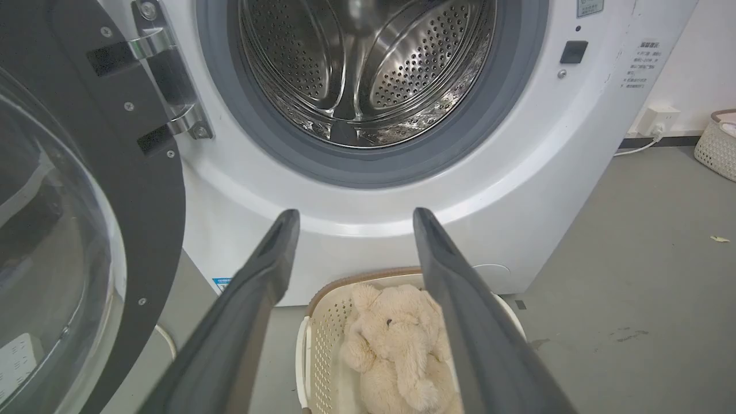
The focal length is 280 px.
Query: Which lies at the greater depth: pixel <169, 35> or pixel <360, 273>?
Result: pixel <360, 273>
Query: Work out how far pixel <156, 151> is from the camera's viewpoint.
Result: approximately 26.6 cm
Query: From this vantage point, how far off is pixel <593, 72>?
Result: approximately 28.8 cm
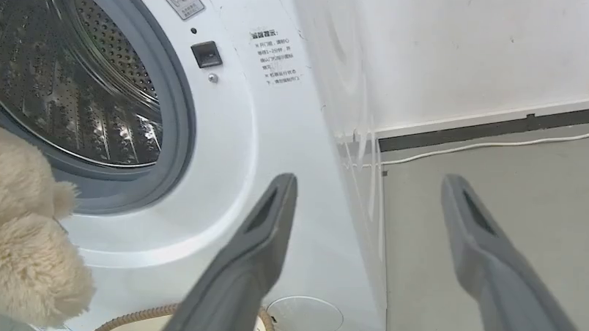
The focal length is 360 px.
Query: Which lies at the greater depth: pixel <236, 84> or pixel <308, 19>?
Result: pixel <236, 84>
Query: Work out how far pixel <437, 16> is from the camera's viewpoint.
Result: approximately 74.0 cm
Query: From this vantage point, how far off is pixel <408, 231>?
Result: approximately 72.6 cm
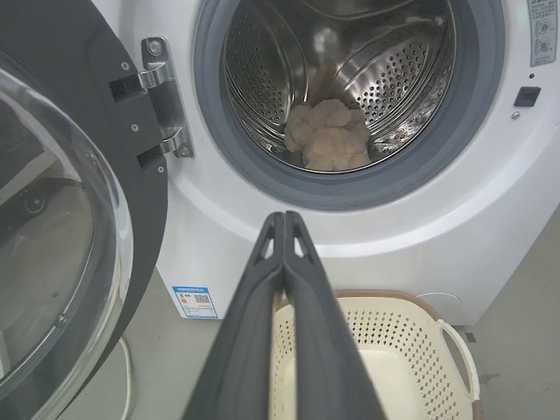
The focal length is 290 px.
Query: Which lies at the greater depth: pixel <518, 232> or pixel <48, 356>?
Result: pixel <518, 232>
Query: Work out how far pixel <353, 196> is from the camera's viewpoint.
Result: approximately 40.5 cm
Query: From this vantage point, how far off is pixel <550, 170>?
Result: approximately 32.4 cm
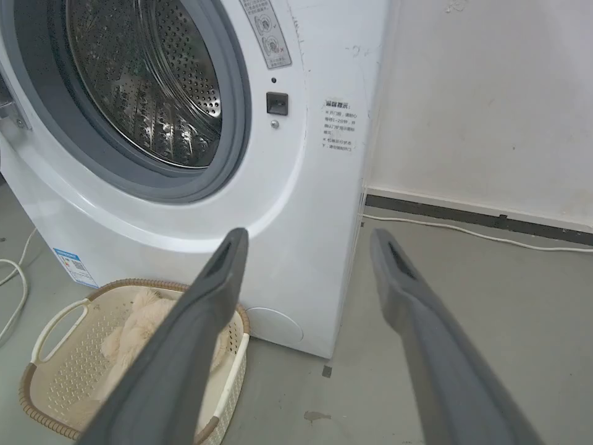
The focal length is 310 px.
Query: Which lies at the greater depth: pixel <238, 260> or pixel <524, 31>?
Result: pixel <524, 31>
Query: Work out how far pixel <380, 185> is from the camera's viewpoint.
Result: approximately 91.1 cm
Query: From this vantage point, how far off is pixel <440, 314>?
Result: approximately 7.5 cm
